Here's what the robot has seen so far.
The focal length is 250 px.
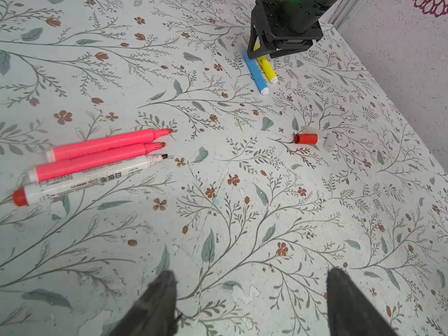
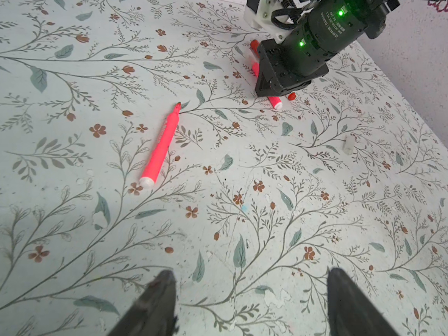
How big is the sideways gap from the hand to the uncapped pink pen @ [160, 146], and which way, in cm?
left by 10.3 cm
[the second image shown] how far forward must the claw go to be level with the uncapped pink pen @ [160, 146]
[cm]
19.4 cm
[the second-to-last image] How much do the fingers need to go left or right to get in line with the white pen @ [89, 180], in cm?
left by 15.0 cm
